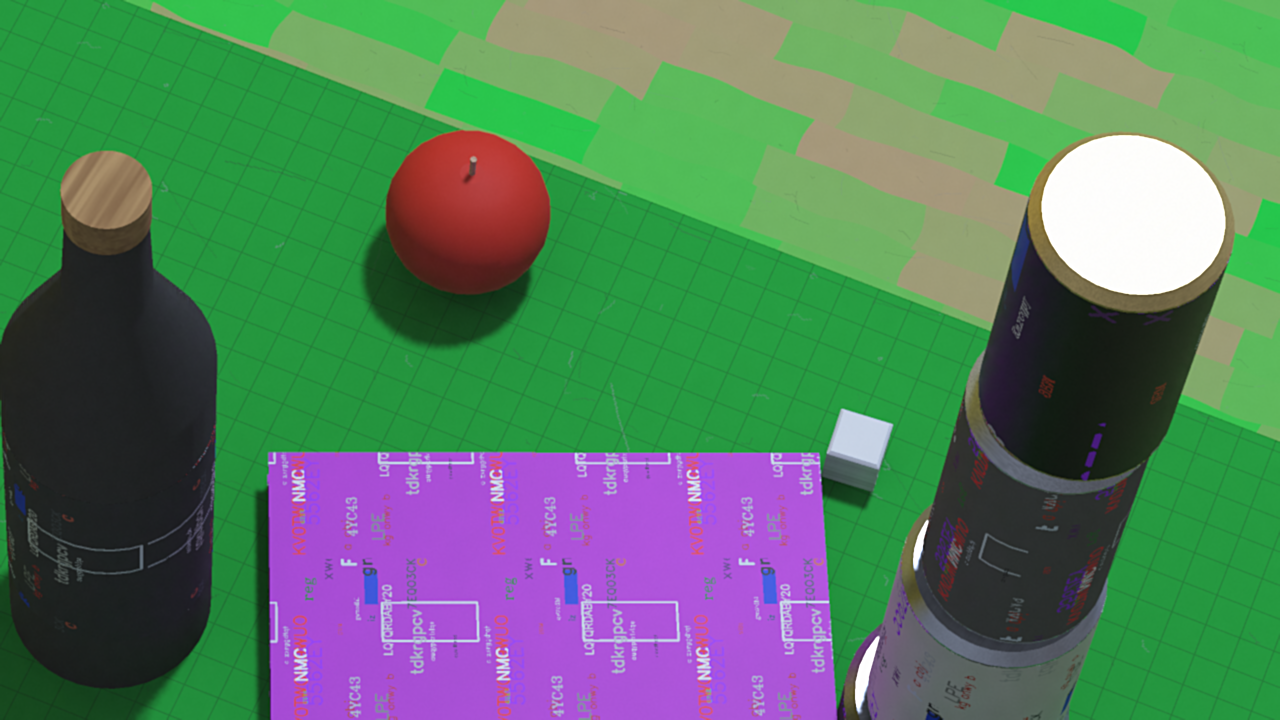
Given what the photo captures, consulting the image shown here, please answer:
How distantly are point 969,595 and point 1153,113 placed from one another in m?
1.252

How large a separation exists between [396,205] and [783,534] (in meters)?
0.198

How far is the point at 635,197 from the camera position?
82.92 inches

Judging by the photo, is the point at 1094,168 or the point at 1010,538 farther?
the point at 1010,538

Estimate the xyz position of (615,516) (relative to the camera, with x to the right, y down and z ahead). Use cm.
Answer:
(-0.9, 6.0, 201.4)

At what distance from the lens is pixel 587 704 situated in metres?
1.975

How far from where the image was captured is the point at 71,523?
1868 mm

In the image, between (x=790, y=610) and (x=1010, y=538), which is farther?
(x=790, y=610)

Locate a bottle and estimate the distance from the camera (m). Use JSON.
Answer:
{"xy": [109, 445], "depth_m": 1.818}

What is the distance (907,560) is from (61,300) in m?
0.316

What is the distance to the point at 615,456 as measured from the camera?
2.027 m

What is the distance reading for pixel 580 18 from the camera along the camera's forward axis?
3055 mm

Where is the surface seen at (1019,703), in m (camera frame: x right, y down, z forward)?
(0.136, 0.123, 1.888)

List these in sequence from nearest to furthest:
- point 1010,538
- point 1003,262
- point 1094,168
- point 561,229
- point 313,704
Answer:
1. point 1094,168
2. point 1010,538
3. point 313,704
4. point 561,229
5. point 1003,262

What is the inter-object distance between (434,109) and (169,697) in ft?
3.512

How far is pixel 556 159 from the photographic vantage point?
9.866 ft

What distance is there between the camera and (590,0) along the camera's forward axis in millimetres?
3062

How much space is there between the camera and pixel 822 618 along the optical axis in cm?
200.0
